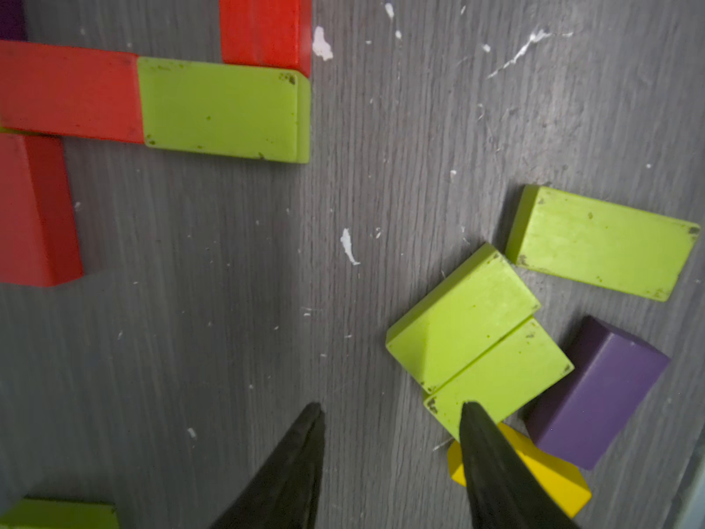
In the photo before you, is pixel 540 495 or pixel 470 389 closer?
pixel 540 495

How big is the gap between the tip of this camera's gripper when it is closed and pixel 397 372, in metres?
0.050

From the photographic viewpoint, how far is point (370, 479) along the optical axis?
165mm

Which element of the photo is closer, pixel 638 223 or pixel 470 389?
pixel 638 223

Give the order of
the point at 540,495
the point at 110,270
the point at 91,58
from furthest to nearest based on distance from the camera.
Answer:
1. the point at 110,270
2. the point at 91,58
3. the point at 540,495

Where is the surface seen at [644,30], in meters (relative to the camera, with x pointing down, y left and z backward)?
(-0.080, -0.106, -0.092)

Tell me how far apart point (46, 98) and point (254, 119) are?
0.078 meters

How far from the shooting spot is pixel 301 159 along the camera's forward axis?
11.8 cm

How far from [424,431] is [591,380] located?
8.1cm

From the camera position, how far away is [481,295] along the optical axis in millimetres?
113

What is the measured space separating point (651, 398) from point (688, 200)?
0.087 meters

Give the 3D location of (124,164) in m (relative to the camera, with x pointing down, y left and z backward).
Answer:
(-0.041, 0.099, -0.142)

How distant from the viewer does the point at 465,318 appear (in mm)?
117

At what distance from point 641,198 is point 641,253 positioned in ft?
0.081

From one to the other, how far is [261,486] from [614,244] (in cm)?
13.2

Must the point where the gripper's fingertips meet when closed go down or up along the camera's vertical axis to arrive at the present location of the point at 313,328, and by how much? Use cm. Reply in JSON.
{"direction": "up", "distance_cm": 1.9}

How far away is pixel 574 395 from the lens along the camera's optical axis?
11.7 centimetres

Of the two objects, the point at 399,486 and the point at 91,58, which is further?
the point at 399,486

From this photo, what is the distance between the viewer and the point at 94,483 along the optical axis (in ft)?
0.654

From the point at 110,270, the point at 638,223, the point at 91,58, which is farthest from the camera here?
the point at 110,270

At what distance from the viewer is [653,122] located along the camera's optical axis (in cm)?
9.8

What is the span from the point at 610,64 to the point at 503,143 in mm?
45

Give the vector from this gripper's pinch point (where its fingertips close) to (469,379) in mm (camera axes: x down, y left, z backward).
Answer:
(-1, -39, -28)

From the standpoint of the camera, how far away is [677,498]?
0.135 metres

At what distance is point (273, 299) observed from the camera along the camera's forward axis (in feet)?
0.481

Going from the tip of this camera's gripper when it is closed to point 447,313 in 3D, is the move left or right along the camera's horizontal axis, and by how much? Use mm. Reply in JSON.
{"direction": "right", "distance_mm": 27}

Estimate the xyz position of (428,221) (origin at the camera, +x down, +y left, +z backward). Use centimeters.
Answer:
(-1.8, -3.4, -12.4)
